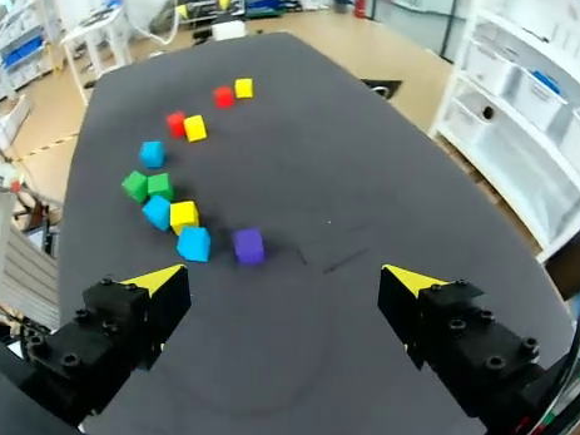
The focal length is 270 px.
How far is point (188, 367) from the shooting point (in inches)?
9.14

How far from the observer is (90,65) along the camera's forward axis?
7.944 feet

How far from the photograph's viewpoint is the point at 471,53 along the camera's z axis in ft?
3.158

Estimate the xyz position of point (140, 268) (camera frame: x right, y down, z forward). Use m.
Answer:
(-0.185, 0.071, 0.291)

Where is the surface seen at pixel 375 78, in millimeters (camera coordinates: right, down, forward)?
(785, -1244, 2078)

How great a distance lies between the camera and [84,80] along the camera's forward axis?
7.218ft

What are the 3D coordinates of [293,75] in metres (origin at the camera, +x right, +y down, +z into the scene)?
(0.009, -0.336, 0.567)

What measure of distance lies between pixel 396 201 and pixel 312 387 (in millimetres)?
275

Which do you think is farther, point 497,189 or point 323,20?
point 323,20

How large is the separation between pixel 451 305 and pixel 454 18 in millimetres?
3897

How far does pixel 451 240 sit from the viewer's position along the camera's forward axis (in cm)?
32.9

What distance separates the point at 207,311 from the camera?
27.1 centimetres

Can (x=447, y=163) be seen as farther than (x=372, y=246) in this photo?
Yes

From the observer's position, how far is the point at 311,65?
60.5cm

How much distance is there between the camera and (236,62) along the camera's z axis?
60.6 centimetres

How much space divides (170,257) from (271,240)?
12.8cm

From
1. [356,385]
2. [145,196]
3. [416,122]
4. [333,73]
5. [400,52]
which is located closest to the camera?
[356,385]

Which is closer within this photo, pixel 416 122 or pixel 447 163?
pixel 447 163

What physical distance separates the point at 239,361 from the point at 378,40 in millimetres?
3728

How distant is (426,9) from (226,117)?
3.971m

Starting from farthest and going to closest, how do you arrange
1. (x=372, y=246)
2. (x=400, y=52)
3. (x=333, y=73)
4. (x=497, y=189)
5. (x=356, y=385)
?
(x=400, y=52) → (x=497, y=189) → (x=333, y=73) → (x=372, y=246) → (x=356, y=385)

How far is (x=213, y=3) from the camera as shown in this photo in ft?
8.824

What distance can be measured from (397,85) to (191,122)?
3.167 feet
